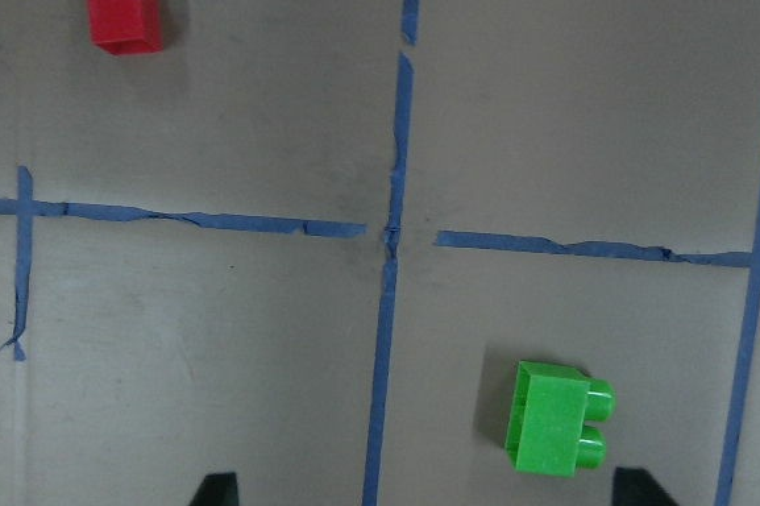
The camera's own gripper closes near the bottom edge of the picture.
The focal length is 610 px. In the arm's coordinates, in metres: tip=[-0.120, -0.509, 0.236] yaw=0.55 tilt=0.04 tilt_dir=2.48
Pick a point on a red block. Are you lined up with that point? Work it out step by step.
Red block: at (124, 12)
Where the gripper would land: (401, 331)
Offset right in the picture ≈ -0.159 m
Offset up in the picture ≈ 0.195 m
Picture right, in the arm's axes = (cos(yaw), sin(yaw)) = (cos(0.55), sin(0.55)) = (0.853, 0.523)
Picture up, in the arm's axes = (-sin(yaw), cos(yaw)) = (-0.523, 0.853)
Move = offset right × picture right + offset up × picture up = -0.159 × (0.853, 0.523) + 0.195 × (-0.523, 0.853) = (-0.238, 0.083) m
Goal = tip + move = (-0.120, -0.509) + (-0.238, 0.083) = (-0.358, -0.426) m
Distance to move = √((-0.238)² + 0.083²) = 0.252 m
Lined up (within 0.02 m)? 0.252 ≥ 0.02, so no
